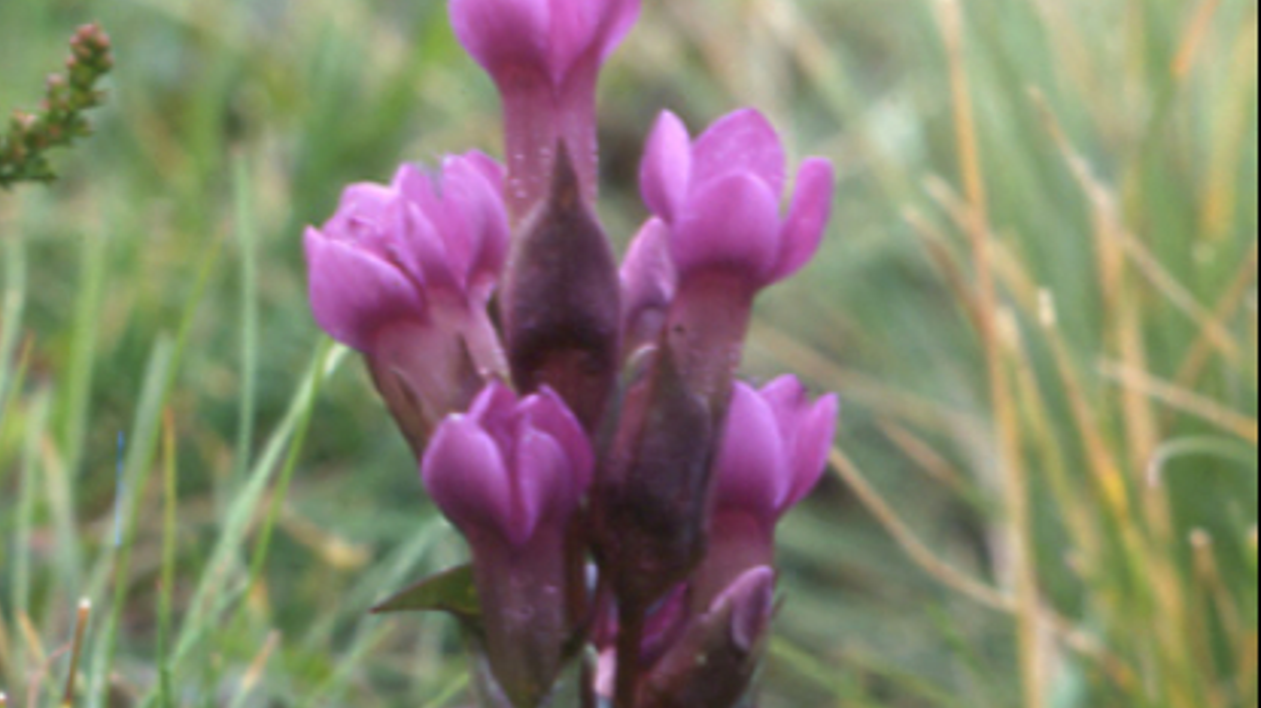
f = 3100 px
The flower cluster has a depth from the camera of 239 mm.
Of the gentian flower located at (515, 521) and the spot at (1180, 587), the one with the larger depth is the spot at (1180, 587).
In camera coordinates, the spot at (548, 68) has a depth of 244 mm.
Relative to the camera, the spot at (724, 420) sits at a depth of 244 mm.
